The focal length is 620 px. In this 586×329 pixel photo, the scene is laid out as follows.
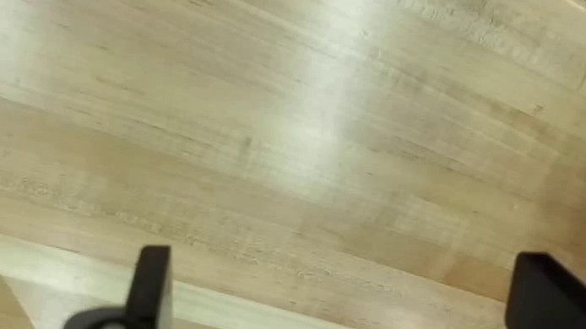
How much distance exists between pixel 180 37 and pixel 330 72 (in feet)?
0.310

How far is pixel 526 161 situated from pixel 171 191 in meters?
0.251

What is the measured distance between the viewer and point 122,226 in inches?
14.64

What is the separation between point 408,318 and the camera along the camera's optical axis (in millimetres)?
466

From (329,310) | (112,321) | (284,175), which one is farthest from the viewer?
(329,310)

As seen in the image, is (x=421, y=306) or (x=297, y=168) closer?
(x=297, y=168)

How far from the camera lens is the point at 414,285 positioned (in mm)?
458

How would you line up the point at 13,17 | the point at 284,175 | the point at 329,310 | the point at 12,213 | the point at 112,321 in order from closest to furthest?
1. the point at 112,321
2. the point at 13,17
3. the point at 12,213
4. the point at 284,175
5. the point at 329,310

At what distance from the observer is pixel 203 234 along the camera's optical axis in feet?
1.283

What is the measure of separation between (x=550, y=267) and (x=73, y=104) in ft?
0.885

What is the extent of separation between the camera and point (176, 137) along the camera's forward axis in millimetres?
366

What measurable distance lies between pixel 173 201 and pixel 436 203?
185 mm

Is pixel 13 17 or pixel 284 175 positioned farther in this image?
pixel 284 175

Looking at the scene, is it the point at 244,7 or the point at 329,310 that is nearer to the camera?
the point at 244,7

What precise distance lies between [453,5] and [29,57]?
252 millimetres

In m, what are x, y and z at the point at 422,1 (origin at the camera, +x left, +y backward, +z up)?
(-0.077, -0.390, 0.098)

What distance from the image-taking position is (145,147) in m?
0.361

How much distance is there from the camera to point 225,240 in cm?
39.8

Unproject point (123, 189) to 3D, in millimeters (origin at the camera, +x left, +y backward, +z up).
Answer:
(102, -365, -15)

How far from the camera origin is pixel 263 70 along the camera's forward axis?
370mm

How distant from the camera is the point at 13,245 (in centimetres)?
35.3

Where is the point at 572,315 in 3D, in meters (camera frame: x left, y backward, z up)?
(-0.059, -0.138, -0.033)

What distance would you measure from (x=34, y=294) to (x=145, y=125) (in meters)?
0.128
